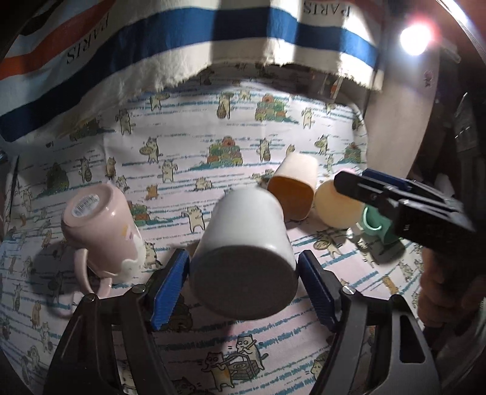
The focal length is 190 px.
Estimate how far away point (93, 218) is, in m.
0.127
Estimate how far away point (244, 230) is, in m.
0.104
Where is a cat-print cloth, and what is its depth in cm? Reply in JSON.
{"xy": [178, 148], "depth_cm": 34.3}
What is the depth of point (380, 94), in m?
0.338
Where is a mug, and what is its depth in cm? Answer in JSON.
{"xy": [242, 269], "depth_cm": 9.7}
